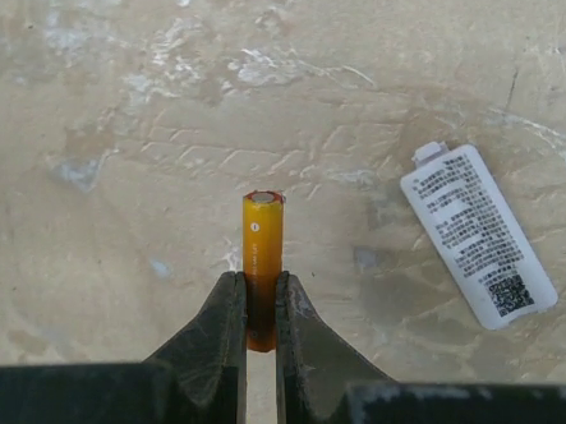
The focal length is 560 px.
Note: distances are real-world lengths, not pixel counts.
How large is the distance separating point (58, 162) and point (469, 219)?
0.486 feet

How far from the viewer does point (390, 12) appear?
0.539 feet

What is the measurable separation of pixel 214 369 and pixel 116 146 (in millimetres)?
135

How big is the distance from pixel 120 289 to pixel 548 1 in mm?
172

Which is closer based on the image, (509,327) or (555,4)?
(555,4)

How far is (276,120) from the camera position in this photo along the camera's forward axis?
0.593 feet

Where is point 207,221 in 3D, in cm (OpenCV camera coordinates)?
(-2.7, 0.3, 19.5)

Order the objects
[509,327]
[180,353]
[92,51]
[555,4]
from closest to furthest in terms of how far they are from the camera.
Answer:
1. [180,353]
2. [555,4]
3. [509,327]
4. [92,51]

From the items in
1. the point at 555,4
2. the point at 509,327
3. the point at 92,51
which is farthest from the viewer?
the point at 92,51

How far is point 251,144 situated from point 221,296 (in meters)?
0.075

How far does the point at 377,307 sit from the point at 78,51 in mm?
138

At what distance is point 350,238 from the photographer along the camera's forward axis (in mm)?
182

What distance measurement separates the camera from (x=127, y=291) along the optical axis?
0.691ft

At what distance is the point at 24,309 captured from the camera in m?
0.227

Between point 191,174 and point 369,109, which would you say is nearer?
point 369,109

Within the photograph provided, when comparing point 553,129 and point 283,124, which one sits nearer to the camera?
point 553,129

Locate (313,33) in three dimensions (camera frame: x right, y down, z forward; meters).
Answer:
(0.009, -0.056, 0.172)

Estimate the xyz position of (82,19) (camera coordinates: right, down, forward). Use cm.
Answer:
(-7.1, -6.8, 19.3)

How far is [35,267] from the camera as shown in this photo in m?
0.221

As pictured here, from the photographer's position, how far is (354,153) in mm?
176

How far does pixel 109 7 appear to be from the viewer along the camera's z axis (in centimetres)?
18.9

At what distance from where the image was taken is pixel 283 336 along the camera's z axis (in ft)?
0.325
